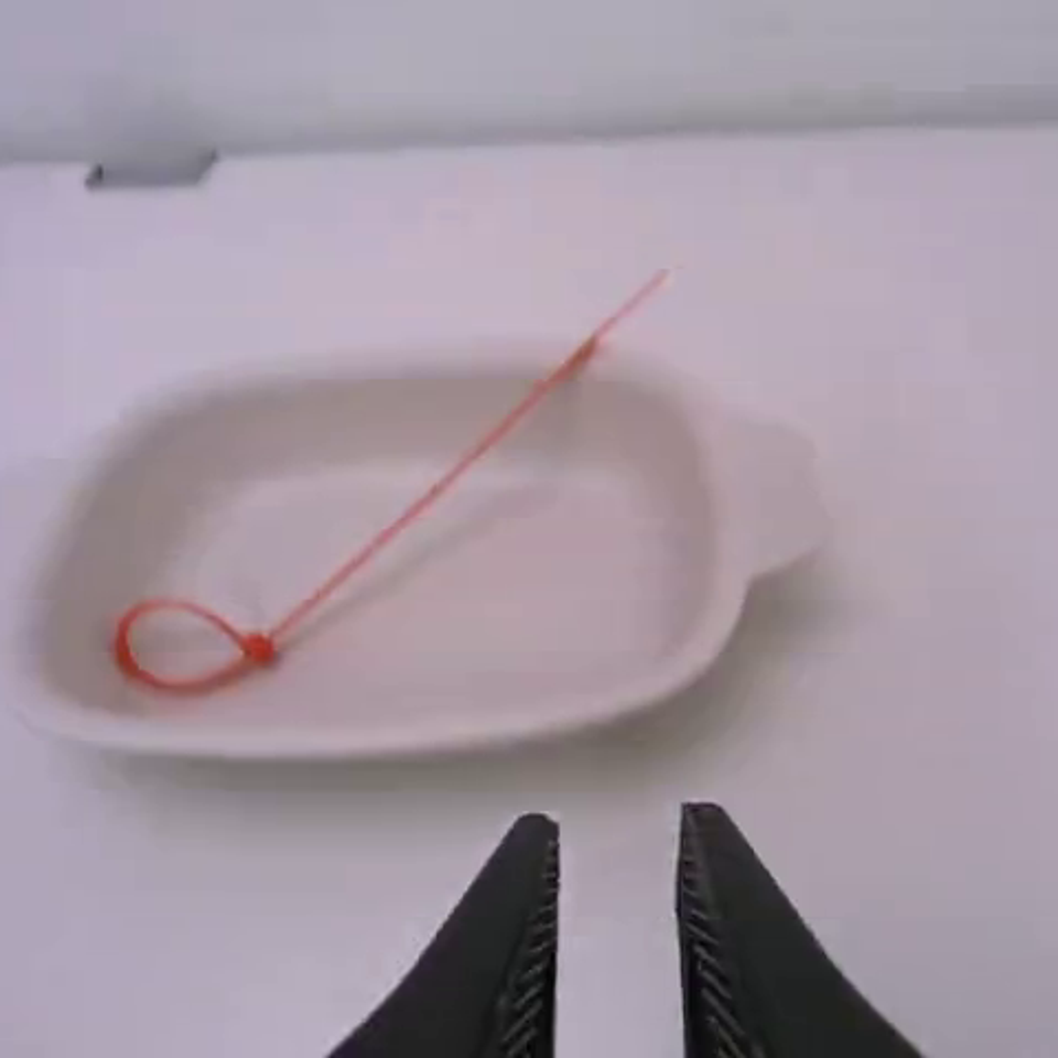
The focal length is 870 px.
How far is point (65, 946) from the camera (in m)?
0.203
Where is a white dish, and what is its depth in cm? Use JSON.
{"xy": [576, 583], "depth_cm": 26.9}
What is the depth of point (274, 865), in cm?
21.5
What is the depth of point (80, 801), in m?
0.227
